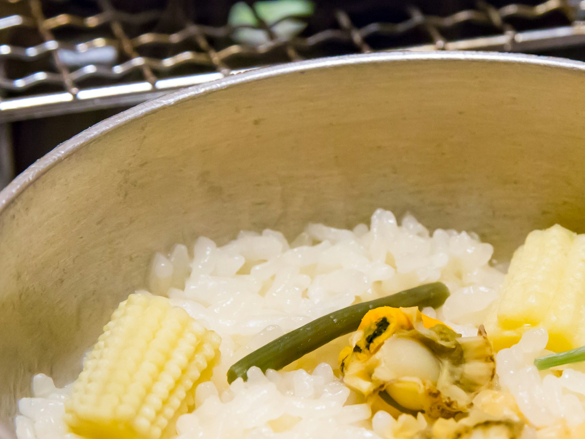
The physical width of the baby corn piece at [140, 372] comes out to 0.017 m.
